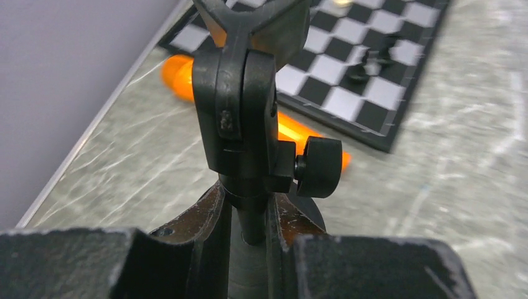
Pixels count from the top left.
In reality, the small knob is 0.019 metres wide.
Of the small knob and the orange microphone, the more remote from the camera is the orange microphone.
